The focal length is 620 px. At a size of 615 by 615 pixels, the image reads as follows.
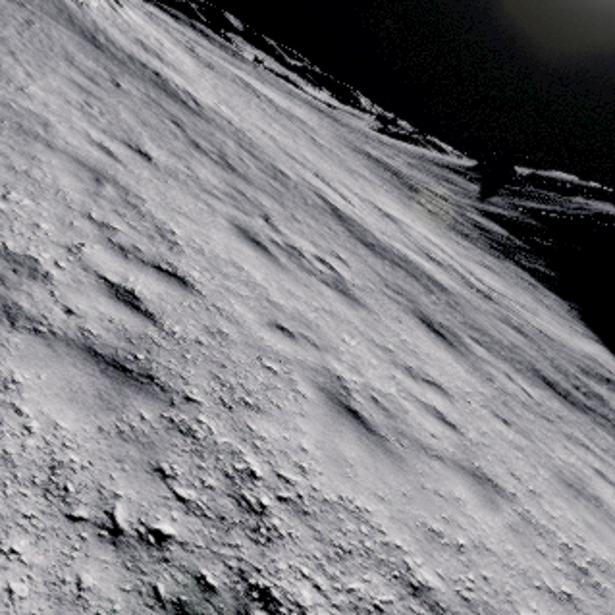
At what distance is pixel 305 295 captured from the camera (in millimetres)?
8779

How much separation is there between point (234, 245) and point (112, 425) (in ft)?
16.2

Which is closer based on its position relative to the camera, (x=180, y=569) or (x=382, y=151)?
(x=180, y=569)

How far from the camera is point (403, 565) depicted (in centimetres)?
459

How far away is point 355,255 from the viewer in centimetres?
1338

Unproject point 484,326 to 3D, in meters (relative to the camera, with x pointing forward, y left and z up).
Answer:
(15.32, -4.58, -0.48)

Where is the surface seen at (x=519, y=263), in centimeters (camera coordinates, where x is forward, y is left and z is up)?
(2991, -1073, 225)

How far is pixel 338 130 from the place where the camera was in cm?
4377

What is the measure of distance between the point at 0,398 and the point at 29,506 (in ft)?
2.63

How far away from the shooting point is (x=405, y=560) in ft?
15.3

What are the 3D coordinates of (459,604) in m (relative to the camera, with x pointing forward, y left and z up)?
(4.57, -1.16, -2.23)

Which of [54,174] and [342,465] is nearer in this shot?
[342,465]

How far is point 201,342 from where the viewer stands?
5.78 m

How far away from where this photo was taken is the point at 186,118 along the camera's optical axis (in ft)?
49.3

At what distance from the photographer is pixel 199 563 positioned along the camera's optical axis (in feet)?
11.6

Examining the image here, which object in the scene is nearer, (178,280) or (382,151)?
(178,280)

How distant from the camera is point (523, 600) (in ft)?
16.8

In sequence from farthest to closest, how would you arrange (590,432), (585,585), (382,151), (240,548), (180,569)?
(382,151) > (590,432) > (585,585) > (240,548) > (180,569)

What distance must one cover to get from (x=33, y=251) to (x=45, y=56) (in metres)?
7.76

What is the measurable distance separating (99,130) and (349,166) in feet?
64.6

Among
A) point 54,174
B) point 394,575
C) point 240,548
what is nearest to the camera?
point 240,548

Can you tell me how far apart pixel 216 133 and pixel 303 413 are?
458 inches

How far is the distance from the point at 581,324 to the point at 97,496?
24.1 meters
